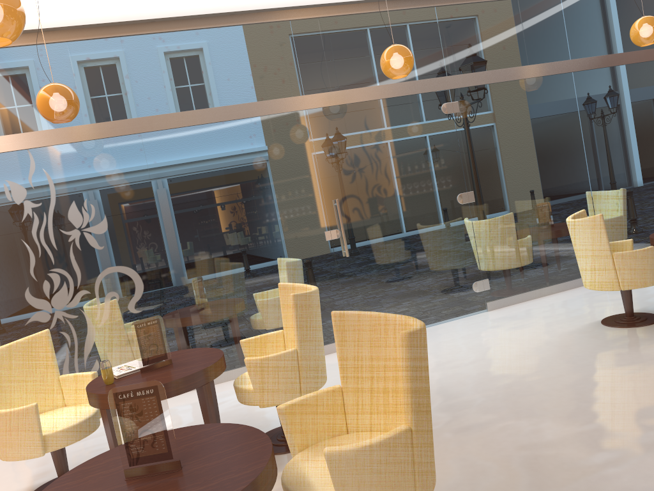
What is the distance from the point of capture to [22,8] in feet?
8.30

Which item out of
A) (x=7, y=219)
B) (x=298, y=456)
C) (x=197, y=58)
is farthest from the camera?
(x=197, y=58)

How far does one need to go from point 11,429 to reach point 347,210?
359 cm

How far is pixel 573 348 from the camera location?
15.1 ft

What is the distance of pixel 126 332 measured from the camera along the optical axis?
5.29 metres

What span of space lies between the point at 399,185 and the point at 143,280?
2.78m

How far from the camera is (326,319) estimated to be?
584 cm

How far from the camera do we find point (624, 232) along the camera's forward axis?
6.89 metres

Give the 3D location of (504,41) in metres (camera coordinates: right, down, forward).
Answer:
(2.01, -2.30, 6.39)

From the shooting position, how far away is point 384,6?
235 inches

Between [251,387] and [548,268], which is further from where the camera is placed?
[548,268]

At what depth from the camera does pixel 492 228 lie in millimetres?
6375

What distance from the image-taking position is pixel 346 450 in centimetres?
196

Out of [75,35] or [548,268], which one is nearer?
[75,35]

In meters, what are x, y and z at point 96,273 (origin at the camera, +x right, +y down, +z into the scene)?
(-2.12, 0.26, 5.22)

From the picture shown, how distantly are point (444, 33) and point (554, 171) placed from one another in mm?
2025

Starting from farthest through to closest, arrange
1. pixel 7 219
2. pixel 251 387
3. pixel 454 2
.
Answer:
1. pixel 454 2
2. pixel 7 219
3. pixel 251 387

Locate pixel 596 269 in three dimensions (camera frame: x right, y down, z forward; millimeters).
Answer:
(2302, 204, 4831)

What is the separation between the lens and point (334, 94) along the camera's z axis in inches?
229

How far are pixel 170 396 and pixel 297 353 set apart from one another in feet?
2.60

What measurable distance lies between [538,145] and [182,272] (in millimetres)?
4224

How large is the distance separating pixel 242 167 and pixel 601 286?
11.3ft

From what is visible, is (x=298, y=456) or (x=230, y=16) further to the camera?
(x=230, y=16)
